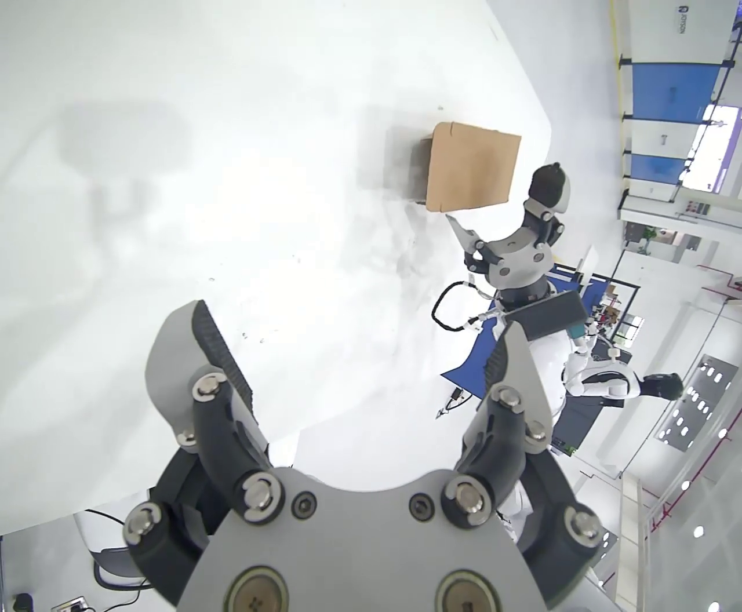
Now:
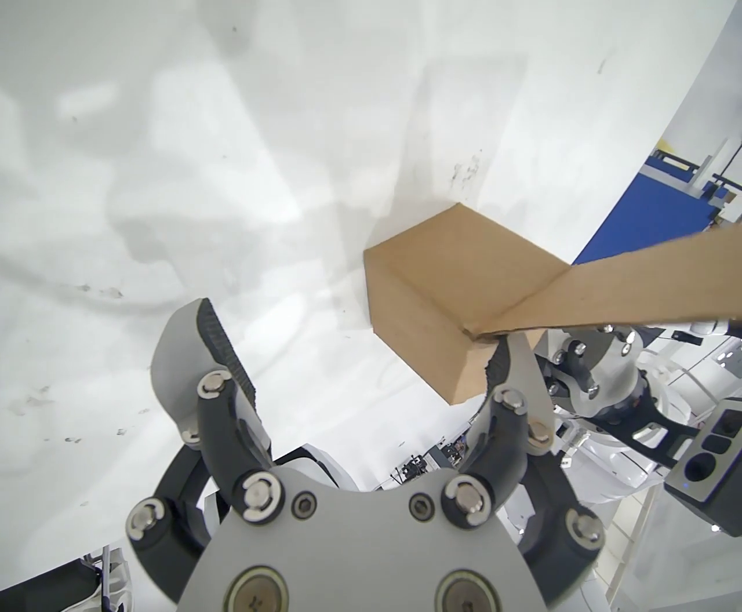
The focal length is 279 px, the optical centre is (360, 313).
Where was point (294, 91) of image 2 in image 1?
[362, 206]
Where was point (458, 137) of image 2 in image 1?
[409, 227]
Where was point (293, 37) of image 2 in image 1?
[364, 193]
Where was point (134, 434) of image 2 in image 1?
[265, 345]
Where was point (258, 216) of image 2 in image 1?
[344, 243]
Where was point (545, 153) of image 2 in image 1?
[446, 239]
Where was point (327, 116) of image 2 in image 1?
[369, 215]
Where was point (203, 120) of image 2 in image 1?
[340, 210]
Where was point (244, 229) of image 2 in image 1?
[339, 247]
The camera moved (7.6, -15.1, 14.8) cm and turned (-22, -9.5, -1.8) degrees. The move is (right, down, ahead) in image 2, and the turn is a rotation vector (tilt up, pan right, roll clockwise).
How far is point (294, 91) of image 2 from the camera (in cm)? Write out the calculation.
In image 1: (362, 206)
Lens distortion: too large to triangulate
Estimated depth ≈ 9.1 cm
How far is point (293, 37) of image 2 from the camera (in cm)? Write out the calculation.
In image 1: (364, 193)
Lens distortion: too large to triangulate
Estimated depth ≈ 8.1 cm
